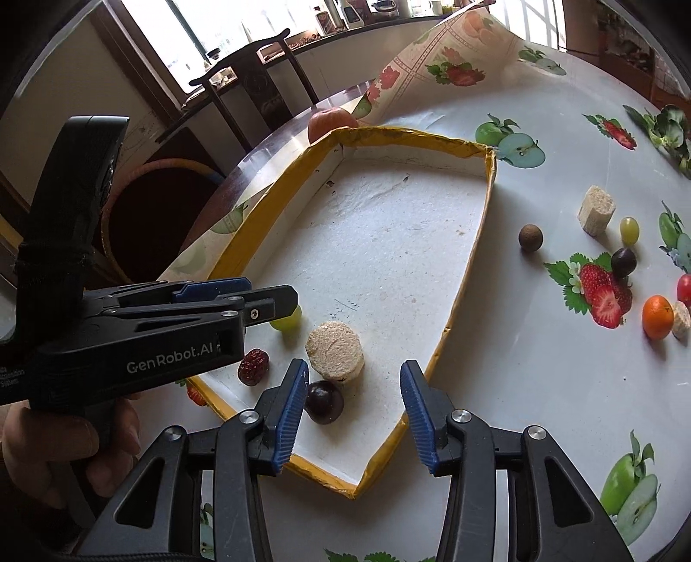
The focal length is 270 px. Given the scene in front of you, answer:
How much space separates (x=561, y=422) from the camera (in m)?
0.12

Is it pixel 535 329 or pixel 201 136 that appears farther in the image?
pixel 201 136

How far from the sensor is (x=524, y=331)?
0.16 meters

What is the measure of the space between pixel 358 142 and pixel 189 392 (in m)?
0.32

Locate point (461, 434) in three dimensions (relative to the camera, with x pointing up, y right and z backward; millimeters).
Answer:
(-42, 33, -69)

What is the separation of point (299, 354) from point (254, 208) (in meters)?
0.14

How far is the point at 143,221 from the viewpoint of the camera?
3.161ft

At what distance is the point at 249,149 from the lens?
38.35 inches

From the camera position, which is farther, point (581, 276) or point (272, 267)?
point (272, 267)

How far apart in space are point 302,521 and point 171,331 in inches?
6.33

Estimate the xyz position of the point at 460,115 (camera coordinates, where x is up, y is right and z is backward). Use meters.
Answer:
(0.238, 0.141, -0.268)

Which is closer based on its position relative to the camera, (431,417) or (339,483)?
(431,417)

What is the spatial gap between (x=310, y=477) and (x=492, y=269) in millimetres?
188

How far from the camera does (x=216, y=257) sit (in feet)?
0.86

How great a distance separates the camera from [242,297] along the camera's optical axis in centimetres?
12.6

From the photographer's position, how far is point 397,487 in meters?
0.13

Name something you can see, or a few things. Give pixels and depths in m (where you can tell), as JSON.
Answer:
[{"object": "brown ball", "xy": [530, 237], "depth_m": 0.167}, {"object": "red date", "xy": [254, 368], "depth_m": 0.183}, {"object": "pale cube", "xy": [596, 210]}, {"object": "green grape", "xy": [288, 321]}, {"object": "pale round slice", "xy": [335, 350], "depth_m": 0.158}, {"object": "dark plum", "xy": [324, 402], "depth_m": 0.151}]

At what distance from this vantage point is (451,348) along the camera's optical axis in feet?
0.55
